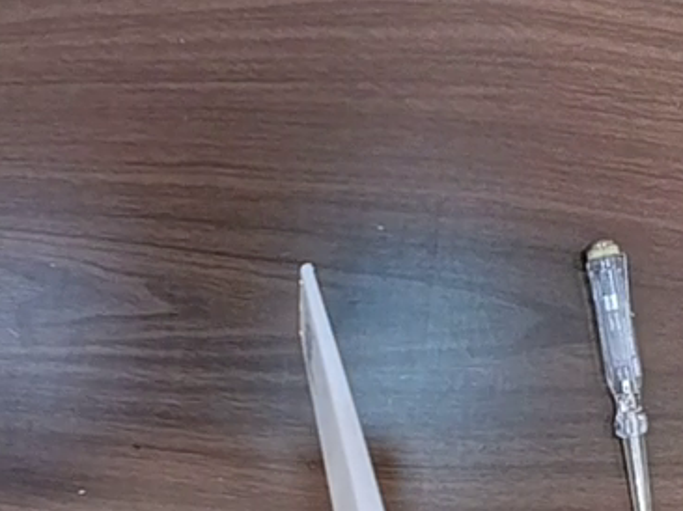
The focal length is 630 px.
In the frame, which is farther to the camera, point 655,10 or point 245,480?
point 655,10

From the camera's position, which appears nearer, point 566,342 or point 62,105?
point 566,342

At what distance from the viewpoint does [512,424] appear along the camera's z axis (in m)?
0.221

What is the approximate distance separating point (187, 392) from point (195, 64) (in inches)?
5.57

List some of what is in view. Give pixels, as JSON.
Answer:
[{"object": "clear-handled screwdriver", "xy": [622, 390]}, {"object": "thin white cover strip", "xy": [342, 439]}]

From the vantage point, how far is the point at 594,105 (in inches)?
9.97

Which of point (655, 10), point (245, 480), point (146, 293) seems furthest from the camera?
point (655, 10)

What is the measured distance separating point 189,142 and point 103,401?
0.364ft

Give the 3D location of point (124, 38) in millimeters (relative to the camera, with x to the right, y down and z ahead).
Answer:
(-102, -103, 275)

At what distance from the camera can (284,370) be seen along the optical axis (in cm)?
23.1

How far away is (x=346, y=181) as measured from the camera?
0.249m

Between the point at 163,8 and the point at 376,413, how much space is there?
207 mm

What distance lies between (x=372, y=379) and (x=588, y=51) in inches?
6.82

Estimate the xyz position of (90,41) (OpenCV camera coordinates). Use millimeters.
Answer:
(-120, -103, 276)

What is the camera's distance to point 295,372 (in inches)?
9.07

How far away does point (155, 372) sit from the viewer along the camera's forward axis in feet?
0.765

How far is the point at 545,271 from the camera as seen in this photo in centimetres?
23.5

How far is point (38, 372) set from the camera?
0.774ft
